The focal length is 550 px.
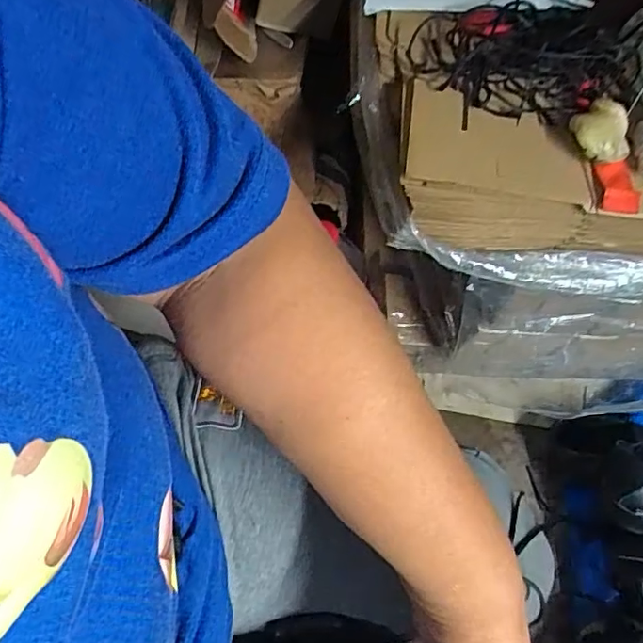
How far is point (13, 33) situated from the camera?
13.2 cm

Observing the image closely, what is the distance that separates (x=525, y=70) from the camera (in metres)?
0.380

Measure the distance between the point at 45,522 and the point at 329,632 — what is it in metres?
0.247

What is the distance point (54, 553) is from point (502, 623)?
177 millimetres

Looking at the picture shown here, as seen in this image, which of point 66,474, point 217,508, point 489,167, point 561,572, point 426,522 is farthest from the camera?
point 561,572

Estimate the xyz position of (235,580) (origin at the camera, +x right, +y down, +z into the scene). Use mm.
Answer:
(-49, 149, 310)

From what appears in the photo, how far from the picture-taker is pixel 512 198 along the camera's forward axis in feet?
1.212

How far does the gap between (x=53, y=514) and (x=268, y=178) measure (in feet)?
0.448

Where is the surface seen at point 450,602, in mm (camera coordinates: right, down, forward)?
(53, 116, 225)

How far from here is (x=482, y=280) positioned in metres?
0.393

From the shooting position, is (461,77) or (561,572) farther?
(561,572)

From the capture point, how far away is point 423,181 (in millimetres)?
366

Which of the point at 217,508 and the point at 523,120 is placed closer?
the point at 217,508

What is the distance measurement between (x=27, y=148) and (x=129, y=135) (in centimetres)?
3.2

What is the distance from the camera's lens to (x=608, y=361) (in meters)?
0.548

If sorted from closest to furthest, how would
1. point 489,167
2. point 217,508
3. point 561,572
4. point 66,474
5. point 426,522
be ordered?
point 66,474
point 426,522
point 217,508
point 489,167
point 561,572

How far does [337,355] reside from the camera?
0.213m

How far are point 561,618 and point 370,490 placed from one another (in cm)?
58.9

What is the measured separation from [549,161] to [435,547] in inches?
10.64

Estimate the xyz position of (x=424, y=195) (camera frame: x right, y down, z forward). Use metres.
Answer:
(0.069, -0.085, 0.371)

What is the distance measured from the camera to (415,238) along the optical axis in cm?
38.4

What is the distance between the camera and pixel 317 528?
312 mm

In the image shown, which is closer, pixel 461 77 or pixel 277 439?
pixel 277 439
